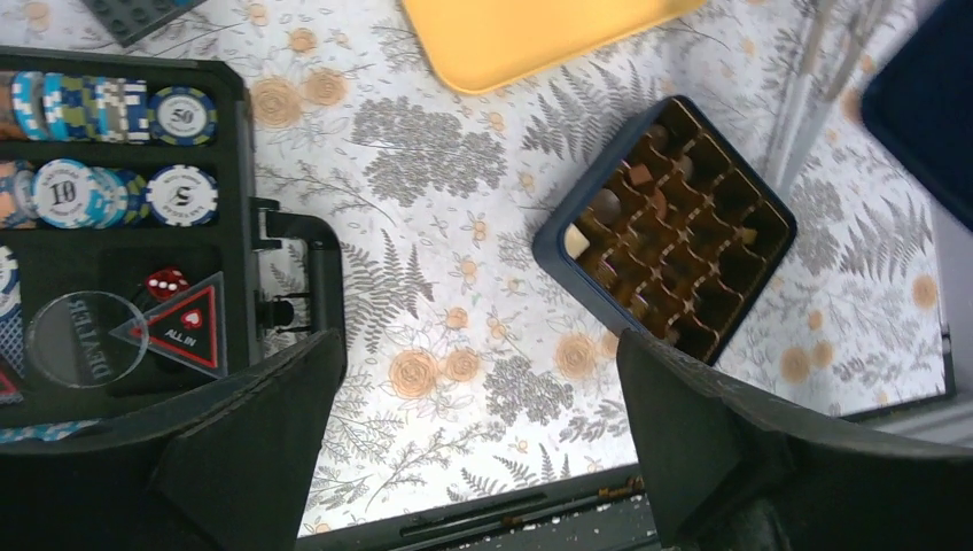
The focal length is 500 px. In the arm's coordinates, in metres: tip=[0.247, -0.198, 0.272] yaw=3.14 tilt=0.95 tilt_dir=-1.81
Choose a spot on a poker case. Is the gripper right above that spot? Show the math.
Poker case: pixel (86, 258)
Spot straight below the gripper: (385, 316)
Error right in the image ≈ -0.185 m
Error up in the image ≈ 0.038 m
Image right, in the arm's axes = (cos(yaw), sin(yaw)) = (cos(3.14), sin(3.14)) = (-1.000, 0.002)
Image up, in the arm's axes = (-sin(yaw), cos(yaw)) = (-0.002, -1.000)
Move = error right * image right + error up * image up = -0.185 * (-1.000, 0.002) + 0.038 * (-0.002, -1.000) = (0.185, -0.038) m
New position = tip + move = (0.247, -0.198) + (0.185, -0.038) = (0.432, -0.236) m
Distance to move = sqrt(0.185^2 + (-0.038)^2) = 0.189 m
Lined up (within 0.02 m)? 0.189 >= 0.02, so no
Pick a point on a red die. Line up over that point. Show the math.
Red die: pixel (166, 281)
Spot straight below the gripper: (385, 316)
Error right in the image ≈ -0.142 m
Error up in the image ≈ 0.025 m
Image right, in the arm's axes = (cos(yaw), sin(yaw)) = (cos(3.14), sin(3.14)) = (-1.000, 0.002)
Image up, in the arm's axes = (-sin(yaw), cos(yaw)) = (-0.002, -1.000)
Move = error right * image right + error up * image up = -0.142 * (-1.000, 0.002) + 0.025 * (-0.002, -1.000) = (0.142, -0.025) m
New position = tip + move = (0.247, -0.198) + (0.142, -0.025) = (0.389, -0.223) m
Distance to move = sqrt(0.142^2 + (-0.025)^2) = 0.144 m
Lined up to begin with (within 0.02 m)? 0.144 >= 0.02, so no
